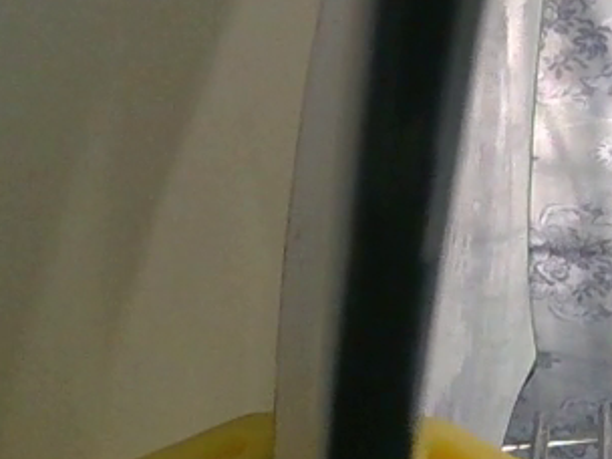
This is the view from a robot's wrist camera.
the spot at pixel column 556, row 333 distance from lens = 39.6 centimetres
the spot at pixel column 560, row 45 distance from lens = 31.7 centimetres
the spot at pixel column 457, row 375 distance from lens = 24.8 centimetres
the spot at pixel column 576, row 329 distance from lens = 39.1 centimetres
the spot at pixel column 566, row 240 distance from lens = 36.5 centimetres
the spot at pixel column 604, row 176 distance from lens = 34.2 centimetres
